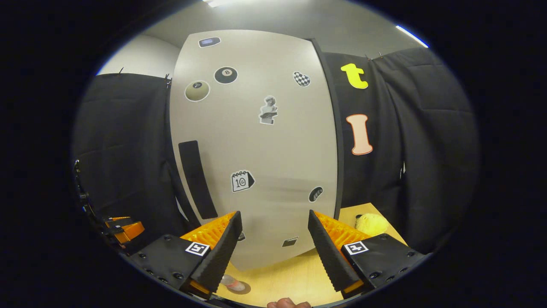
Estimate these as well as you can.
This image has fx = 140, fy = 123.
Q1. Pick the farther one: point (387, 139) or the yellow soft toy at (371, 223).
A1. point (387, 139)

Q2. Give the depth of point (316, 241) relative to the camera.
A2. 103 mm

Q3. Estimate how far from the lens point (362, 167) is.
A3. 827 mm

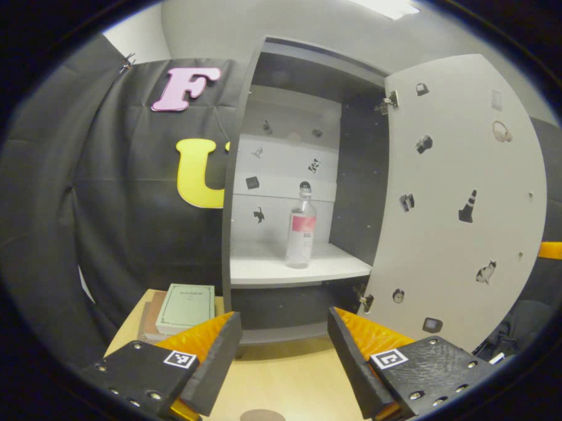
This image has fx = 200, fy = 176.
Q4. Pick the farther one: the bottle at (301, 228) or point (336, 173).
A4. point (336, 173)

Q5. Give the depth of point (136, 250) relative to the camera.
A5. 667 mm

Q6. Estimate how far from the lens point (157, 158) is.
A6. 676 mm

